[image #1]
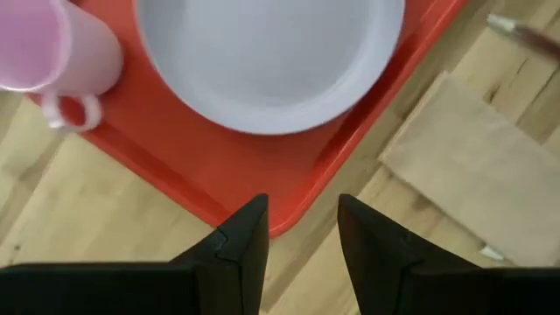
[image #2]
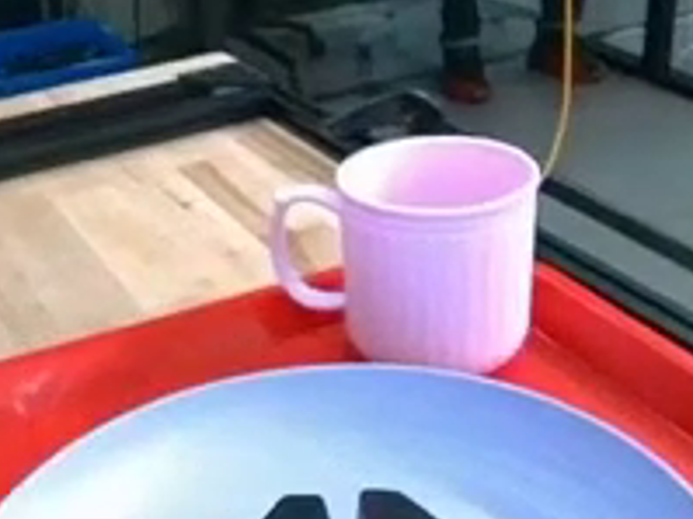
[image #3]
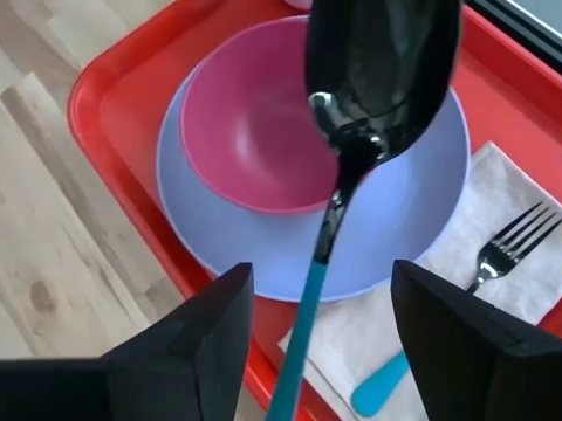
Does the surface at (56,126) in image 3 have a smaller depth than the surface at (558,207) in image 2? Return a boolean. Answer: true
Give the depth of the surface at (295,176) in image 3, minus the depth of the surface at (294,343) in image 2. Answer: -246 mm
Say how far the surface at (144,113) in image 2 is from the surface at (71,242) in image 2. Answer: 221 mm
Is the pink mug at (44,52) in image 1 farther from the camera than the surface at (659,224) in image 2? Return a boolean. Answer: false
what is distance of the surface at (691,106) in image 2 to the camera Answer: 3748 mm
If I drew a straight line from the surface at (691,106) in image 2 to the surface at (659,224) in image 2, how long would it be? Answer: 891 mm
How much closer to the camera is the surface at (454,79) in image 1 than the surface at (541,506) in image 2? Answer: 112 mm
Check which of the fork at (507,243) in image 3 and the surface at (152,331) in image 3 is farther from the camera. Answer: the fork at (507,243) in image 3
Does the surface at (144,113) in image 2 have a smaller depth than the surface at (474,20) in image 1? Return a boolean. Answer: false
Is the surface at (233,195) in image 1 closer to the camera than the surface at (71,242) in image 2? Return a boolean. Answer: true
